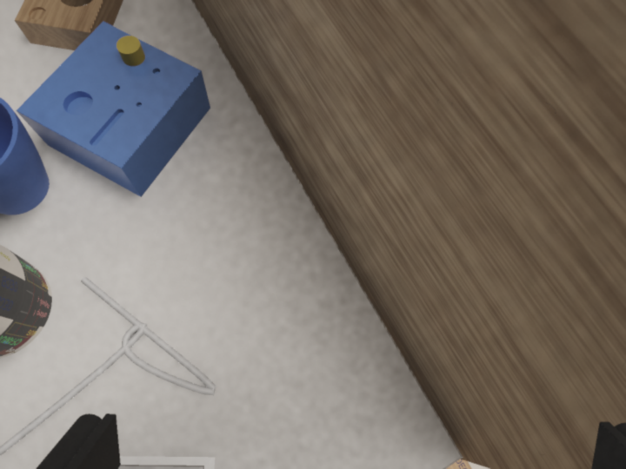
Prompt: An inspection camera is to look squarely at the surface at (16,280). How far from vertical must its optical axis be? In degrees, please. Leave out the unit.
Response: 89

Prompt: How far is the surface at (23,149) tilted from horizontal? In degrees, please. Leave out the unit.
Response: 83

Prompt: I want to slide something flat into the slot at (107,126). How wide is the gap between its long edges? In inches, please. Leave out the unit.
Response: 0.3

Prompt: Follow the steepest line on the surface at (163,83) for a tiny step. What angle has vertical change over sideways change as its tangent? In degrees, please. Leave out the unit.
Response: 0

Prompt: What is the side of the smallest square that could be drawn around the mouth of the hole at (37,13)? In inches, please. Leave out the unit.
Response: 0.7

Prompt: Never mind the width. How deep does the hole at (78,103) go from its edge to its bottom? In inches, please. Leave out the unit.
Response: 0.3

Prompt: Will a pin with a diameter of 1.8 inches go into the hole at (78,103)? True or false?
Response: False

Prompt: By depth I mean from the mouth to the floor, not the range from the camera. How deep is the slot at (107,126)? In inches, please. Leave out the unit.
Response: 0.2

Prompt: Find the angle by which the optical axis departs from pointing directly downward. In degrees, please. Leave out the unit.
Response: 21

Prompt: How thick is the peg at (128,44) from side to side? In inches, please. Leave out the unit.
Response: 0.8

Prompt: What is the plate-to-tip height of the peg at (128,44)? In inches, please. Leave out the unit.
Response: 0.7

